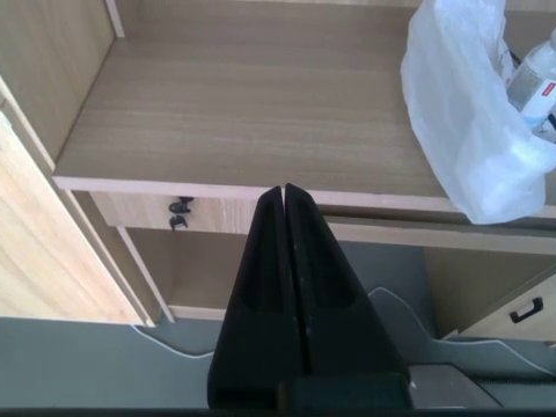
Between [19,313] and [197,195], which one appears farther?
[19,313]

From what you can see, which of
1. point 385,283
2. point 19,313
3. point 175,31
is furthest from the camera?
point 385,283

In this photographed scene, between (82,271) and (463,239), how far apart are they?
689mm

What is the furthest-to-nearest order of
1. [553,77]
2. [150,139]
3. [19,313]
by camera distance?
[19,313] > [150,139] > [553,77]

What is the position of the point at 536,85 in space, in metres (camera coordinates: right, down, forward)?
(0.277, -0.133, 0.442)

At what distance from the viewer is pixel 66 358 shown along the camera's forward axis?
3.340 feet

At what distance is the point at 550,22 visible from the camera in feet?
2.58

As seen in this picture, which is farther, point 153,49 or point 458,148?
point 153,49

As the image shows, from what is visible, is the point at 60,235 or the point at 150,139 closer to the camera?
the point at 150,139

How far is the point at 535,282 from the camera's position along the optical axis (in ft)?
2.52

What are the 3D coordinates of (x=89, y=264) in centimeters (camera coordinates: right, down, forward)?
(-36.1, 10.8, 70.8)

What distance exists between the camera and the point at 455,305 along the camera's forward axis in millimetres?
1035

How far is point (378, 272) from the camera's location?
48.10 inches

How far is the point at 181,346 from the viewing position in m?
1.07

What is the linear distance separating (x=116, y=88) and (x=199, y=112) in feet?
0.48

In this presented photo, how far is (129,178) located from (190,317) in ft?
2.39

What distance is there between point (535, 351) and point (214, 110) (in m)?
1.11

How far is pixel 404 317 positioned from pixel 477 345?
7.94 inches

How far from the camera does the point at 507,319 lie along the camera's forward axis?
36.12 inches

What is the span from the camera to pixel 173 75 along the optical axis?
619 mm

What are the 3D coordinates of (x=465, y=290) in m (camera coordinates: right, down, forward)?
(0.461, 0.204, 0.998)

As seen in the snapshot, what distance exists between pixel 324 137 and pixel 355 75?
6.27 inches

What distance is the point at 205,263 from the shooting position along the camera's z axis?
108.2cm
